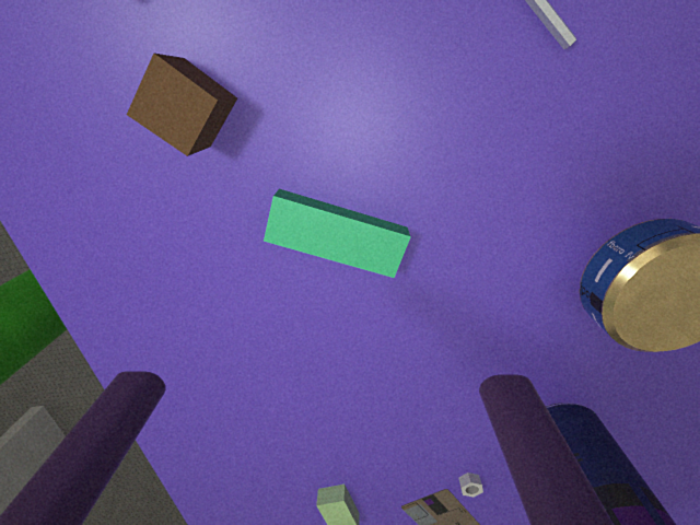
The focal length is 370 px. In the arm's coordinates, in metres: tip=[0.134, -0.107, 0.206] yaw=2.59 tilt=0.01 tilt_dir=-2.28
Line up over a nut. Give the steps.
Nut: at (470, 485)
Where the gripper would land: (342, 216)
Offset right in the picture: about 0.115 m
Offset up in the picture: about -0.264 m
Picture right, in the arm's axes = (cos(yaw), sin(yaw)) = (cos(2.59), sin(2.59)) = (-0.852, 0.524)
Picture up, in the arm's axes = (-sin(yaw), cos(yaw)) = (-0.524, -0.852)
Move = offset right * picture right + offset up * picture up = 0.115 * (-0.852, 0.524) + (-0.264) * (-0.524, -0.852) = (0.040, 0.285) m
New position = tip + move = (0.134, -0.107) + (0.040, 0.285) = (0.174, 0.178) m
Distance to move = sqrt(0.040^2 + 0.285^2) = 0.288 m
Lined up before the move (within 0.02 m)? 0.288 >= 0.02, so no
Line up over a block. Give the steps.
Block: at (336, 233)
Where the gripper would land: (342, 216)
Offset right in the picture: about -0.004 m
Offset up in the picture: about -0.011 m
Picture right, in the arm's axes = (cos(yaw), sin(yaw)) = (cos(2.59), sin(2.59)) = (-0.852, 0.524)
Picture up, in the arm's axes = (-sin(yaw), cos(yaw)) = (-0.524, -0.852)
Move = offset right * picture right + offset up * picture up = -0.004 * (-0.852, 0.524) + (-0.011) * (-0.524, -0.852) = (0.009, 0.007) m
New position = tip + move = (0.134, -0.107) + (0.009, 0.007) = (0.143, -0.100) m
Distance to move = sqrt(0.009^2 + 0.007^2) = 0.011 m
Lined up before the move (within 0.02 m)? 0.011 < 0.02, so yes
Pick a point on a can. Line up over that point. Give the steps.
Can: at (646, 286)
Where the gripper would land: (342, 216)
Offset right in the picture: about 0.182 m
Offset up in the picture: about -0.037 m
Picture right, in the arm's axes = (cos(yaw), sin(yaw)) = (cos(2.59), sin(2.59)) = (-0.852, 0.524)
Picture up, in the arm's axes = (-sin(yaw), cos(yaw)) = (-0.524, -0.852)
Move = offset right * picture right + offset up * picture up = 0.182 * (-0.852, 0.524) + (-0.037) * (-0.524, -0.852) = (-0.136, 0.127) m
New position = tip + move = (0.134, -0.107) + (-0.136, 0.127) = (-0.002, 0.020) m
Distance to move = sqrt((-0.136)^2 + 0.127^2) = 0.186 m
Lined up before the move (within 0.02 m)? 0.186 >= 0.02, so no
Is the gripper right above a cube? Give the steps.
Cube: at (181, 104)
Where the gripper would land: (342, 216)
Offset right in the picture: about -0.079 m
Offset up in the picture: about 0.064 m
Picture right, in the arm's axes = (cos(yaw), sin(yaw)) = (cos(2.59), sin(2.59)) = (-0.852, 0.524)
Picture up, in the arm's axes = (-sin(yaw), cos(yaw)) = (-0.524, -0.852)
Move = offset right * picture right + offset up * picture up = -0.079 * (-0.852, 0.524) + 0.064 * (-0.524, -0.852) = (0.034, -0.096) m
New position = tip + move = (0.134, -0.107) + (0.034, -0.096) = (0.168, -0.203) m
Distance to move = sqrt(0.034^2 + (-0.096)^2) = 0.102 m
Lined up (within 0.02 m)? 0.102 >= 0.02, so no
